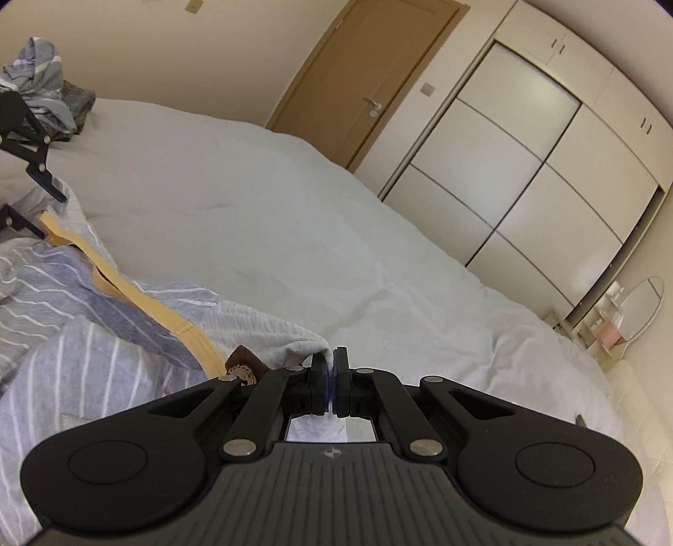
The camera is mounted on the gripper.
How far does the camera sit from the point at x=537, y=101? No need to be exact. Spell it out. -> five feet
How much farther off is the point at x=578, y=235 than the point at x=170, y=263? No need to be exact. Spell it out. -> five feet
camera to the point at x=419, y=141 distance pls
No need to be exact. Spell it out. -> seven feet
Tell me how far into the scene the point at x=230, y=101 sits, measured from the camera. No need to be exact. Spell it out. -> seven feet
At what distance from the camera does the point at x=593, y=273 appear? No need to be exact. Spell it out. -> six feet
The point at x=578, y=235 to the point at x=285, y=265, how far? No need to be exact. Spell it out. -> seven feet
